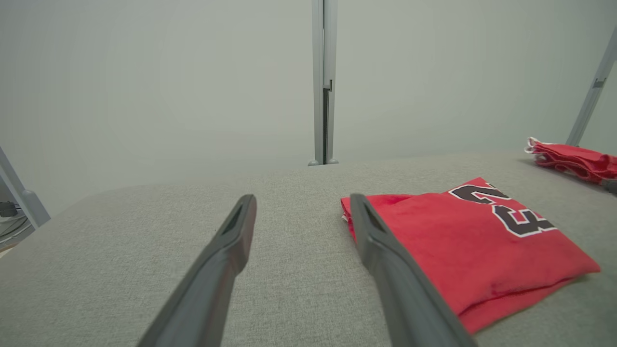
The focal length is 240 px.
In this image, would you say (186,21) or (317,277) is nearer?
(317,277)

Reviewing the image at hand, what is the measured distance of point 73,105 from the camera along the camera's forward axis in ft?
2.078

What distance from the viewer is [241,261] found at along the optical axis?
82mm

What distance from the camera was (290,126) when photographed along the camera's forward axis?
2.533 feet

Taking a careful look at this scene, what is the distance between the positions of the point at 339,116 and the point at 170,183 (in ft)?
1.786

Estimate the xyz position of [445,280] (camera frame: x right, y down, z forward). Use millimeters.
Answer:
(110, 78, 188)

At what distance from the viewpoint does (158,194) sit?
408mm

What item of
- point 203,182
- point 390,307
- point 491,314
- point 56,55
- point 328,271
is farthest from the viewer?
point 56,55

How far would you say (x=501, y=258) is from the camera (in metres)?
0.208

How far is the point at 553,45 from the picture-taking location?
722 millimetres

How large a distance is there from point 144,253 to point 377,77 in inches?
29.34

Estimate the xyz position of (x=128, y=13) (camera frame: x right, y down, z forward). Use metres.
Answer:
(-0.457, -0.432, 0.567)

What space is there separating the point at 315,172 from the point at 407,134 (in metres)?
0.533

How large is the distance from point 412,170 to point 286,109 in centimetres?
45.3

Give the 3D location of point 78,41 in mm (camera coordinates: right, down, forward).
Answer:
(-595, -369, 570)

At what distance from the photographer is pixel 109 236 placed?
0.304 m

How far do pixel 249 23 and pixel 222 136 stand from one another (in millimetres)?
328

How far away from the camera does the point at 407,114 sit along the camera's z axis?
800 mm

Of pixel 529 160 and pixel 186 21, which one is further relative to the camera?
pixel 186 21

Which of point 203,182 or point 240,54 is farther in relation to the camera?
point 240,54

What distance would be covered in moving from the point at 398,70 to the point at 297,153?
0.417 metres

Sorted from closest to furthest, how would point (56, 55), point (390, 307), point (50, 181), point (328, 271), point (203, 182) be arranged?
1. point (390, 307)
2. point (328, 271)
3. point (203, 182)
4. point (56, 55)
5. point (50, 181)

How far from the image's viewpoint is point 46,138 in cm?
65.6
